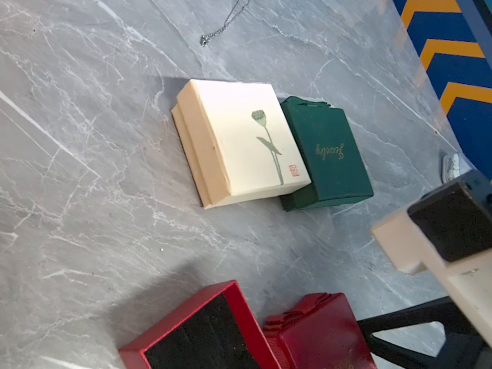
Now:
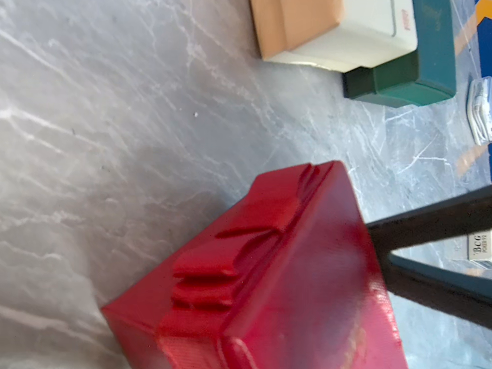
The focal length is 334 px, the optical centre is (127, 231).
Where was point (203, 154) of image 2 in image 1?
[168, 270]
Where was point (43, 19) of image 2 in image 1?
[76, 226]
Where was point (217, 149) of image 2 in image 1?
[178, 266]
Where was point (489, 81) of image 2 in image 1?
[458, 155]
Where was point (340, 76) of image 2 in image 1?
[277, 197]
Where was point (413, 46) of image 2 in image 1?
[308, 181]
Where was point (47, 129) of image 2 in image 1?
[80, 275]
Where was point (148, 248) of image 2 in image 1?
[137, 327]
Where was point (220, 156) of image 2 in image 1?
[180, 270]
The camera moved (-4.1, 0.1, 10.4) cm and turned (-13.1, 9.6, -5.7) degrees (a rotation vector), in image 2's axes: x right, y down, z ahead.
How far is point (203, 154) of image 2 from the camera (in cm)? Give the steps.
In image 1: (168, 270)
Lens distortion: small, but non-square pixels can throw off triangulation
Estimated depth ≈ 13.3 cm
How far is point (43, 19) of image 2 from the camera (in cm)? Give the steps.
In image 1: (76, 226)
Lens distortion: small, but non-square pixels can throw off triangulation
Estimated depth ≈ 9.7 cm
